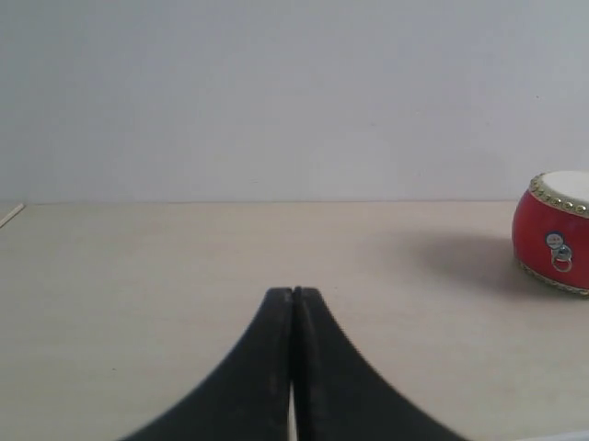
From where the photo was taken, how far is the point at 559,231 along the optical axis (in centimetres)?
46.9

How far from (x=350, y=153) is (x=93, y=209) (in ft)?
1.274

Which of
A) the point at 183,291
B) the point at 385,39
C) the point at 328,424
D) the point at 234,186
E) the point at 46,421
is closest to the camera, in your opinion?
the point at 328,424

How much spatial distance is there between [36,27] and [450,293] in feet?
1.951

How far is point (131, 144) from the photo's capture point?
65.4 centimetres

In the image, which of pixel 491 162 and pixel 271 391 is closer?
pixel 271 391

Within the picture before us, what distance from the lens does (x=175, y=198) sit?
27.43 inches

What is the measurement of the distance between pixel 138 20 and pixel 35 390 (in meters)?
0.438

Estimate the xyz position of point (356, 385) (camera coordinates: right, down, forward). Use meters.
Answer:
(0.010, 0.030, 0.074)

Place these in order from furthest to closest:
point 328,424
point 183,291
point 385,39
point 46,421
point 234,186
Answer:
point 234,186, point 385,39, point 183,291, point 46,421, point 328,424

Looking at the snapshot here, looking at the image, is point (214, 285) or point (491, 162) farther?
point (491, 162)

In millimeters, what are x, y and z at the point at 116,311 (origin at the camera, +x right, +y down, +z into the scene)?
(-176, 112, 455)

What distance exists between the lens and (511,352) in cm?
41.0

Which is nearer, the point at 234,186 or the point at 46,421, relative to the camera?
the point at 46,421

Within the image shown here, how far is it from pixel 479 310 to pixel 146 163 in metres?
0.483

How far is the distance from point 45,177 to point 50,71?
0.159 m

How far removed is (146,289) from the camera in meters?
0.490

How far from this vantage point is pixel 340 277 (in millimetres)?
514

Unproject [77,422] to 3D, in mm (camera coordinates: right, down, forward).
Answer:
(-159, 164, 338)

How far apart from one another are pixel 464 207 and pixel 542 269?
0.694 feet

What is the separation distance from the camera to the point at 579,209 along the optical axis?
45.7cm

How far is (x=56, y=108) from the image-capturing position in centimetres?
62.7

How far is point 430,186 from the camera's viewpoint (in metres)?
0.708
